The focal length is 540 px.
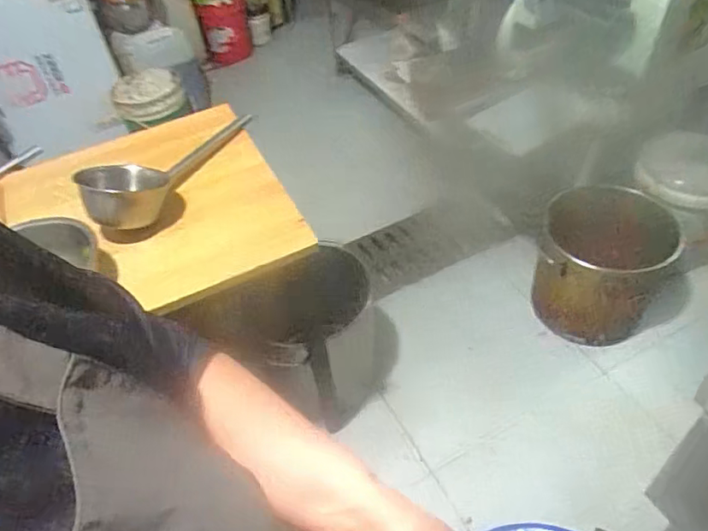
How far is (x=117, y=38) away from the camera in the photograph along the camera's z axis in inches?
90.11

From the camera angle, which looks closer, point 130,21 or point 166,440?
point 166,440

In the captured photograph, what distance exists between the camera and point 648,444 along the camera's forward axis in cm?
139.0

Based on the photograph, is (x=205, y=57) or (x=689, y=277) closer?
(x=689, y=277)

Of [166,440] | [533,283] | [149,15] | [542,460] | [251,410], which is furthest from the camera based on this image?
[149,15]

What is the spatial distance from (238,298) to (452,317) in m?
0.812

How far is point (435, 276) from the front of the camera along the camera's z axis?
1.841m

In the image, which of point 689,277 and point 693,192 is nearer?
point 693,192

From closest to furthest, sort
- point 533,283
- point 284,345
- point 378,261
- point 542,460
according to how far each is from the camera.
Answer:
point 284,345 → point 542,460 → point 533,283 → point 378,261

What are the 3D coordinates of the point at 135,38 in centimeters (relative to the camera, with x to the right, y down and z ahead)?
(-91.8, -95.2, 226.2)

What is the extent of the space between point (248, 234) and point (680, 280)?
1.483 meters

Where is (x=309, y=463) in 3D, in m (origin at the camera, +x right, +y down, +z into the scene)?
(-0.035, 0.152, 0.416)

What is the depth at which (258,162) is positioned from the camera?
115.5 centimetres

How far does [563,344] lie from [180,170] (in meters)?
1.210

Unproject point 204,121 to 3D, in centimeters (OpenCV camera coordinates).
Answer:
(-36.5, -35.1, 131.6)

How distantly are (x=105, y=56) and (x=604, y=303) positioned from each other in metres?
2.023

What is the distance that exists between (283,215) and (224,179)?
18.0 centimetres

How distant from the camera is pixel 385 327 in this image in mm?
1766

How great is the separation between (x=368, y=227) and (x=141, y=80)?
3.698 ft

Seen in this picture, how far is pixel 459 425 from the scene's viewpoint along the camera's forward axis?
162.8cm

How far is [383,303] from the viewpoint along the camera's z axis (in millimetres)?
1764

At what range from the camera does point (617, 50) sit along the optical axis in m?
1.483

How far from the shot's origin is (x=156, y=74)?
224.8 cm
